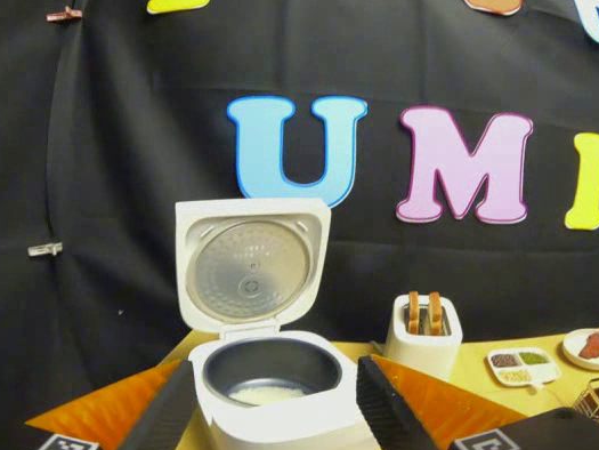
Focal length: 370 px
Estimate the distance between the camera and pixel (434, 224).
84.2 cm.
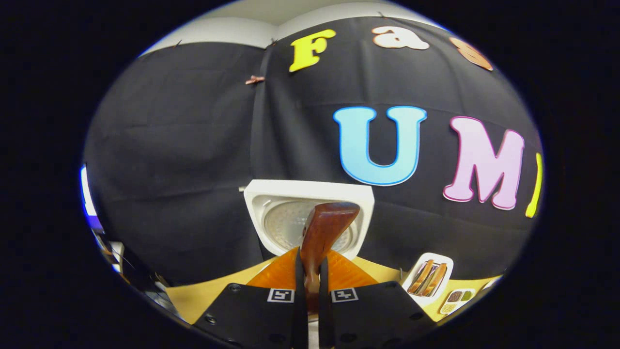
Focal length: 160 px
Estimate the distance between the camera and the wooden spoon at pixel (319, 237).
9.4 cm.
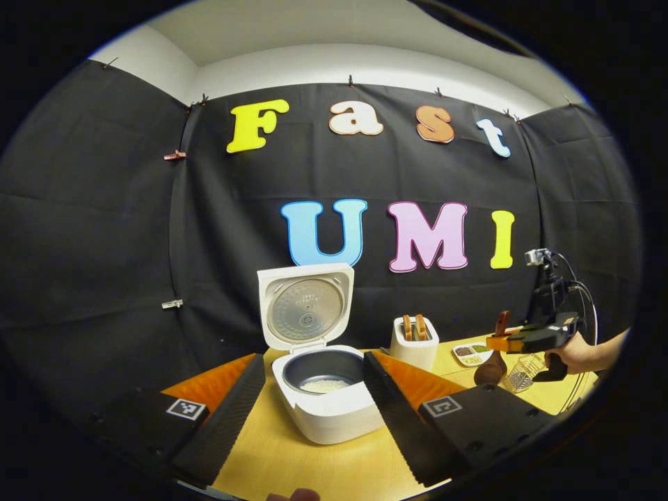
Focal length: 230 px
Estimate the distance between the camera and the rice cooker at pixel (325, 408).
27.1 cm.
